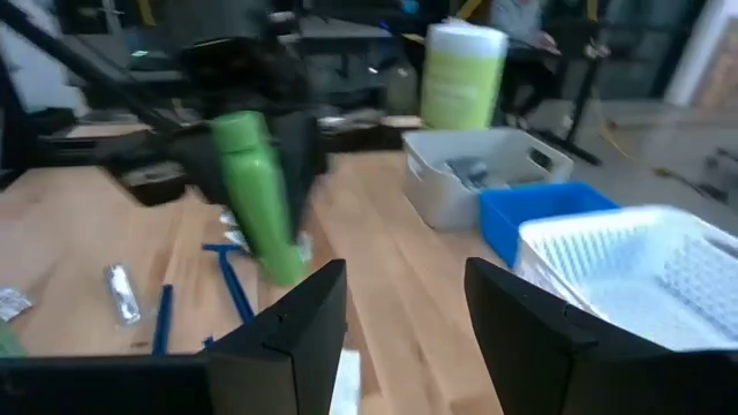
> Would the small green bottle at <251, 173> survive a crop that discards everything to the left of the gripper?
No.
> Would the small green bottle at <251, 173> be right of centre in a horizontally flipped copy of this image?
Yes.
